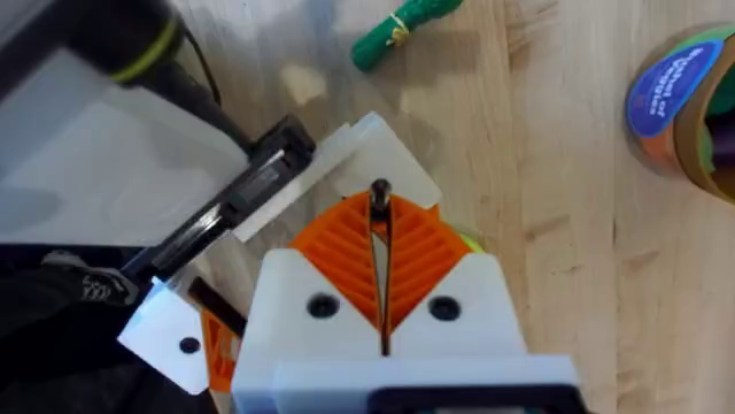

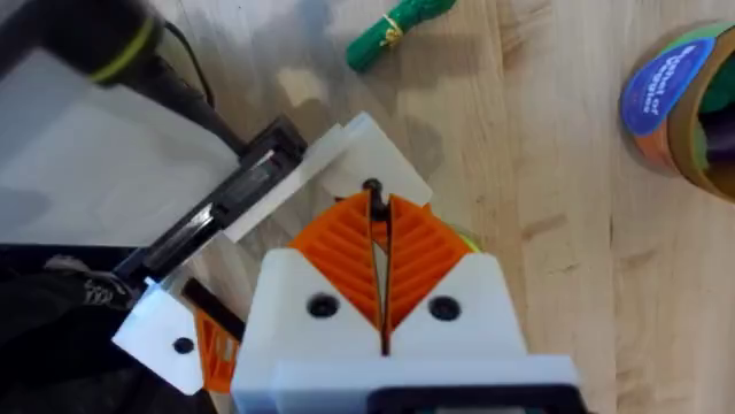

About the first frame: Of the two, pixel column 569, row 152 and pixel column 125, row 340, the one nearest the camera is pixel column 125, row 340.
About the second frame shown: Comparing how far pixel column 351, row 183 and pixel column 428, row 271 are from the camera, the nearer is pixel column 428, row 271.
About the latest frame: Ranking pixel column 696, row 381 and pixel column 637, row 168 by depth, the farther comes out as pixel column 696, row 381.
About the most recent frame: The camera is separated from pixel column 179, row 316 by 221 millimeters.
